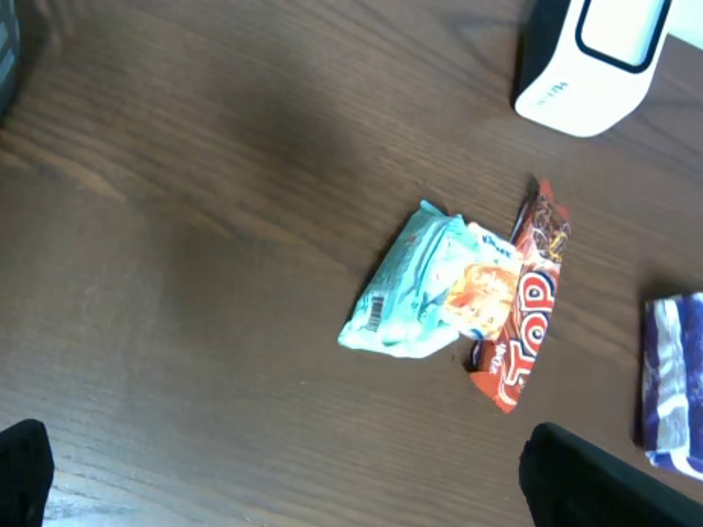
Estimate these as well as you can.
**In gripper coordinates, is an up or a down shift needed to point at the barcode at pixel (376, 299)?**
down

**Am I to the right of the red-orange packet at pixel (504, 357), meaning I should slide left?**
no

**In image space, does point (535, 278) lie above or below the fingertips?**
above

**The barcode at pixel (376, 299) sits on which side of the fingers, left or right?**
right

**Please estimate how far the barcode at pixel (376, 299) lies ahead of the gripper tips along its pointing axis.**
about 22.2 centimetres

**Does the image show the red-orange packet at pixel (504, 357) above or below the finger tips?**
above

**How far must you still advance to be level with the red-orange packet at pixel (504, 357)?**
about 22.0 centimetres

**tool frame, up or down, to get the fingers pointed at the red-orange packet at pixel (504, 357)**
down

